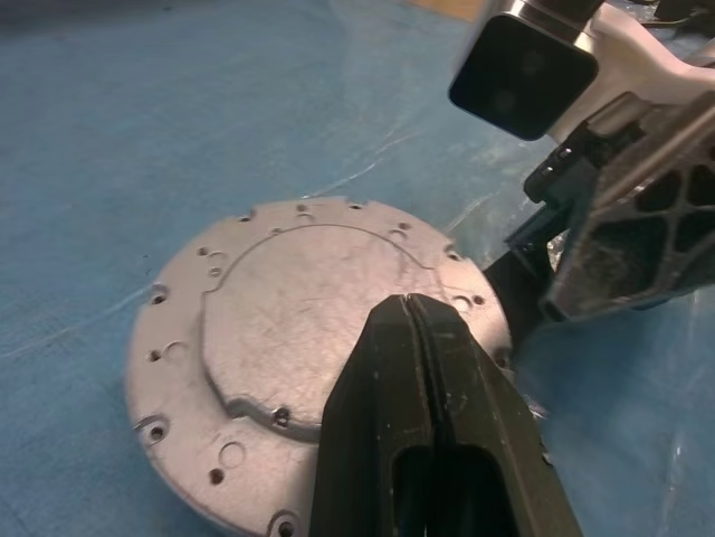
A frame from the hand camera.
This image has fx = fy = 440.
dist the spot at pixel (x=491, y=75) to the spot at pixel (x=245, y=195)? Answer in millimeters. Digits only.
113
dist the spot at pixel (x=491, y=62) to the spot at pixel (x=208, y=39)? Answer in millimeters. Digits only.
248
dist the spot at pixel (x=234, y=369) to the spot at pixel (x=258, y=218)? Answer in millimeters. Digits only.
53
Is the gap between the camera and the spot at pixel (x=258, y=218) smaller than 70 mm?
No.
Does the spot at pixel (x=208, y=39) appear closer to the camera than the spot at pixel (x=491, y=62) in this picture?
No.
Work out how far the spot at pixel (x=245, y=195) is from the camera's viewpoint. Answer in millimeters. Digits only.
197
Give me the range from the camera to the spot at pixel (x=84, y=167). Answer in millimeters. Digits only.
198
